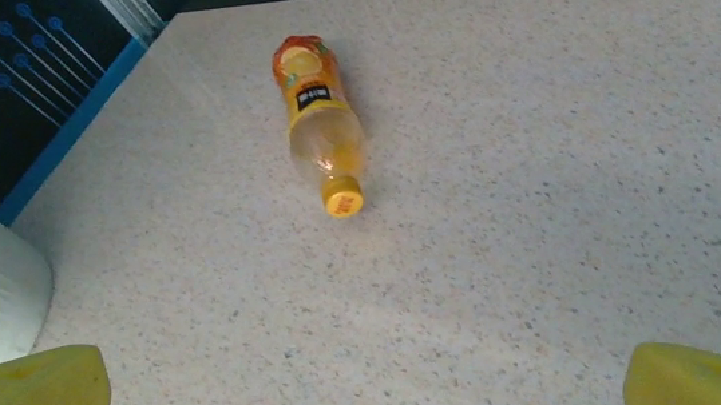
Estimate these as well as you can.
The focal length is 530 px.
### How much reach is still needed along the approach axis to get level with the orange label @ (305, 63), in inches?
15.9 inches

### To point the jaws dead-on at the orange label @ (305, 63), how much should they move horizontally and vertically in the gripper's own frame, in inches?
left by 1.9 inches and down by 1.8 inches

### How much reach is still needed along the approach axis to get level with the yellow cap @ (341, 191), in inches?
10.7 inches

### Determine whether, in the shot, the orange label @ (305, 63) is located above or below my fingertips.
above

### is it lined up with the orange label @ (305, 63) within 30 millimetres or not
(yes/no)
no

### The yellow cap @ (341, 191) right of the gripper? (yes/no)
no

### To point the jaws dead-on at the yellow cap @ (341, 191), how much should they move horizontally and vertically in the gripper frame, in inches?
left by 0.5 inches and down by 4.3 inches

